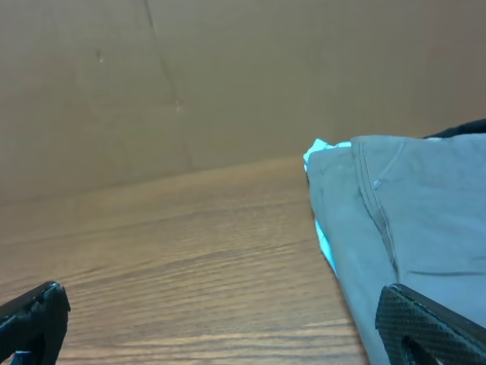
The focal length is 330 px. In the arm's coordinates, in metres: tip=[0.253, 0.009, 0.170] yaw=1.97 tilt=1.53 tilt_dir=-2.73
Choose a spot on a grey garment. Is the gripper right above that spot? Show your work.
Grey garment: at (434, 207)
Spot straight below the gripper: below the picture
Offset right in the picture ≈ 0.181 m
Offset up in the picture ≈ 0.207 m
Picture right, in the arm's axes = (cos(yaw), sin(yaw)) = (cos(1.97), sin(1.97)) = (-0.389, 0.921)
Picture up, in the arm's axes = (-sin(yaw), cos(yaw)) = (-0.921, -0.389)
Move = offset right × picture right + offset up × picture up = 0.181 × (-0.389, 0.921) + 0.207 × (-0.921, -0.389) = (-0.261, 0.086) m
Target = tip + move = (0.253, 0.009) + (-0.261, 0.086) = (-0.008, 0.095) m
Length of the move = √((-0.261)² + 0.086²) = 0.275 m
Lined up (within 0.02 m)? 0.275 ≥ 0.02, so no
